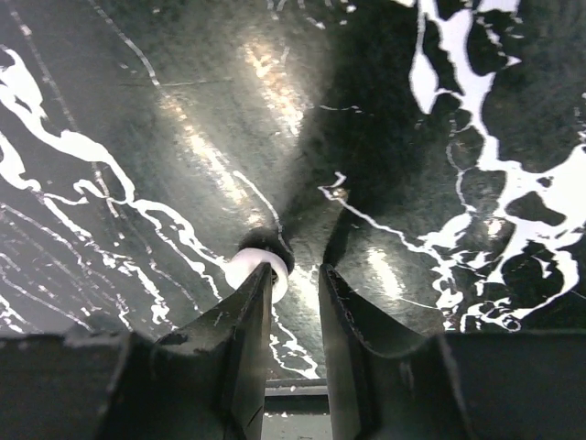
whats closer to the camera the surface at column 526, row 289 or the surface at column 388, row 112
It's the surface at column 388, row 112.
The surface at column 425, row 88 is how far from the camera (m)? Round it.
That's 0.10 meters.
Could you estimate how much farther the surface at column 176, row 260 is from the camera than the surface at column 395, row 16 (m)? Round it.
That's about 0.08 meters.
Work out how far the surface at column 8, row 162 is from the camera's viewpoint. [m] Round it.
It's about 0.16 meters away.
